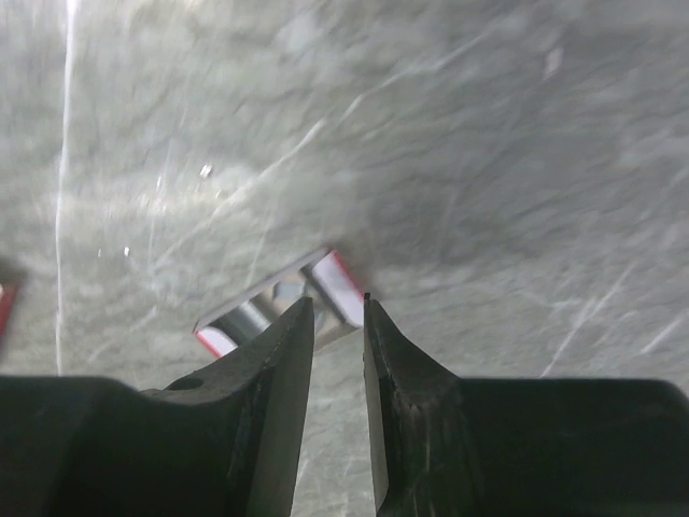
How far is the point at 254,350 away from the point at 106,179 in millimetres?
102

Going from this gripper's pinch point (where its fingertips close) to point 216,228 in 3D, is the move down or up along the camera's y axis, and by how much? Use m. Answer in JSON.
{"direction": "up", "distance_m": 0.029}

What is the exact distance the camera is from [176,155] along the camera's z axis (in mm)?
152

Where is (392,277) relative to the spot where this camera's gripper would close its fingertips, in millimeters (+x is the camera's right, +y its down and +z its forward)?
(22, -9, 33)

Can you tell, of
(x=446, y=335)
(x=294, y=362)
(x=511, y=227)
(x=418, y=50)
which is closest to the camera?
(x=294, y=362)

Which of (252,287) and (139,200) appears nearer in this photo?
(139,200)

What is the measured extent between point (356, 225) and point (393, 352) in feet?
0.271

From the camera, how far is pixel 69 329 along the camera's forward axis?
0.182 m

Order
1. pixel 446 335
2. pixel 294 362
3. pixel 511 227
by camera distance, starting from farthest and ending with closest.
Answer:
pixel 446 335 > pixel 511 227 > pixel 294 362

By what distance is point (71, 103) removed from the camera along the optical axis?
5.58 inches

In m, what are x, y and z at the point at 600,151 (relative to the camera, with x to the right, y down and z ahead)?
(0.096, -0.041, 0.163)

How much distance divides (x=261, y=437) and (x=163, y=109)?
11.9 cm

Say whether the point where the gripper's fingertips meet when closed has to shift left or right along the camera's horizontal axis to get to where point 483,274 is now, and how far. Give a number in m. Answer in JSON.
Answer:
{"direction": "right", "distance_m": 0.063}

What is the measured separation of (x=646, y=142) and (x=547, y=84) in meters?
0.049

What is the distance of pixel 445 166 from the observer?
0.530 feet

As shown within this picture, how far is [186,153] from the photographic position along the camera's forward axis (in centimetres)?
15.2

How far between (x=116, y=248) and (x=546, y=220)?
0.573 ft

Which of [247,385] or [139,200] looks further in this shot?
[139,200]

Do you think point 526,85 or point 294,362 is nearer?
point 294,362

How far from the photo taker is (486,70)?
0.147 metres

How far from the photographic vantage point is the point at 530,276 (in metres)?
0.188

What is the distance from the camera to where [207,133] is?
149 mm

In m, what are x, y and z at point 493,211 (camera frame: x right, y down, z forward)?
(0.057, -0.018, 0.172)

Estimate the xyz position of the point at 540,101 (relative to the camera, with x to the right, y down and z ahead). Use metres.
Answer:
(0.069, -0.056, 0.153)

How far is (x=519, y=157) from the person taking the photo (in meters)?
0.162

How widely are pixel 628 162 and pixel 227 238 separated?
16.2cm

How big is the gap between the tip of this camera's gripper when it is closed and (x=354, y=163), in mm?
54
